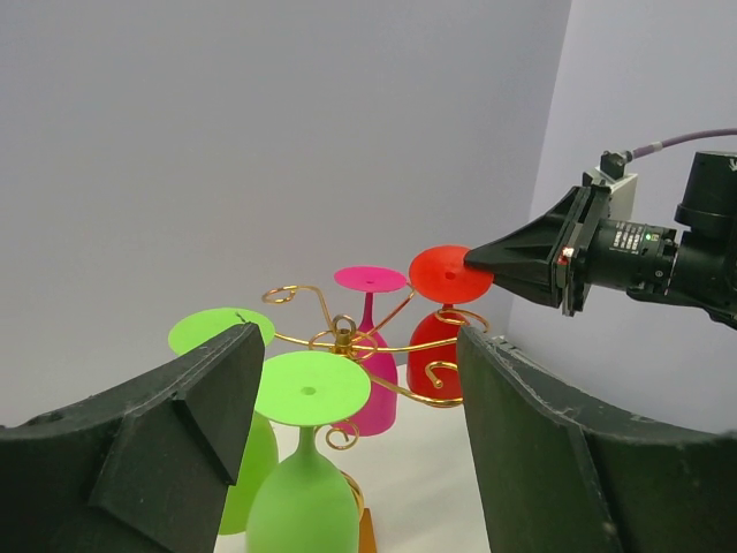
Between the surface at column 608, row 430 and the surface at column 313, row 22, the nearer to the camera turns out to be the surface at column 608, row 430.
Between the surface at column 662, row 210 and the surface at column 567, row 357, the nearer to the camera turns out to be the surface at column 662, row 210.
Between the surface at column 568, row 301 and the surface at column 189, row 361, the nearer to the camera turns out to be the surface at column 189, row 361.
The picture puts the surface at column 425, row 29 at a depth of seventy-four centimetres.
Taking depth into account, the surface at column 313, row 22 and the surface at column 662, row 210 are sixty-seven centimetres apart.
